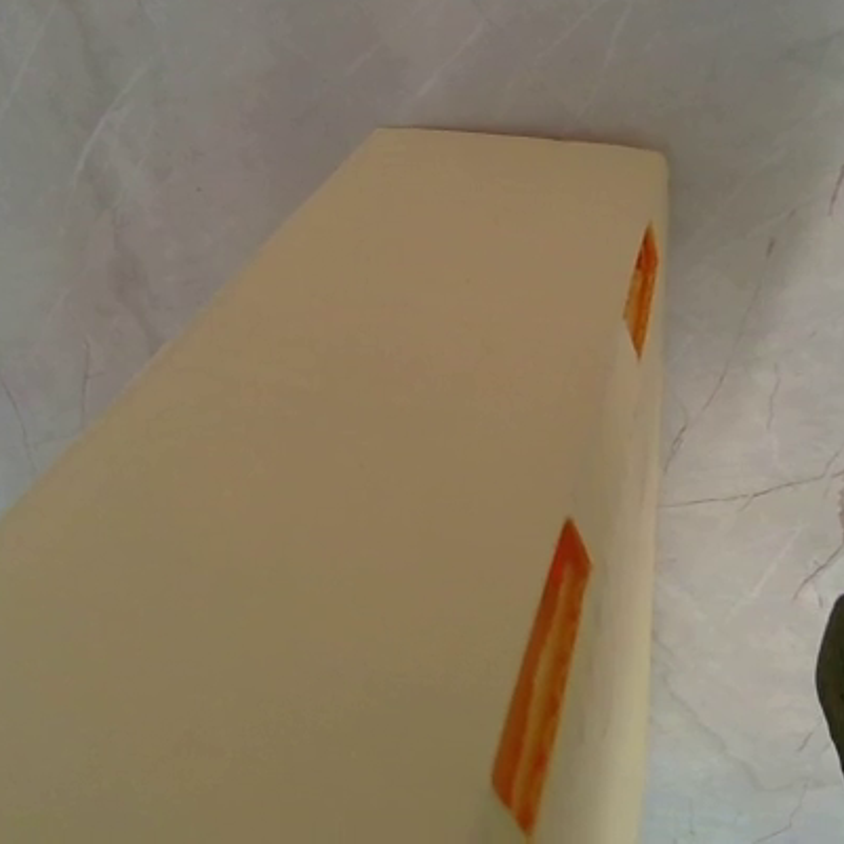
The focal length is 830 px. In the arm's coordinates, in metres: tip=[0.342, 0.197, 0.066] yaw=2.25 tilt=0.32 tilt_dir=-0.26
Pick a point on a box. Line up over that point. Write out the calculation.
Box: at (297, 550)
Spot straight below the gripper: (531, 361)
Gap right in the image ≈ -0.007 m
Gap up in the image ≈ 0.036 m (measured in the arm's xy plane; from this camera angle, the point appears below the landing spot)
Image right, in the arm's axes = (cos(yaw), sin(yaw)) = (cos(2.25), sin(2.25)) = (-0.628, 0.778)
Image up, in the arm's axes = (-sin(yaw), cos(yaw)) = (-0.778, -0.628)
Move = gap right * image right + gap up * image up = -0.007 * (-0.628, 0.778) + 0.036 * (-0.778, -0.628) = (-0.024, -0.028) m
Target = tip + move = (0.342, 0.197) + (-0.024, -0.028) = (0.318, 0.169) m
Distance to move = sqrt((-0.024)^2 + (-0.028)^2) = 0.037 m
Lined up to begin with (within 0.02 m)? 0.037 >= 0.02, so no
